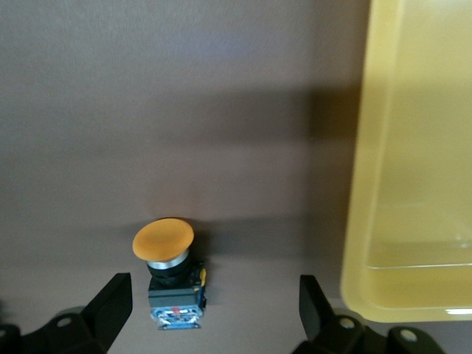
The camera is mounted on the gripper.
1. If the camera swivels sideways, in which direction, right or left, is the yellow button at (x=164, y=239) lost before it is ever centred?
right
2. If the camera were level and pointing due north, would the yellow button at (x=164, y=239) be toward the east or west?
west
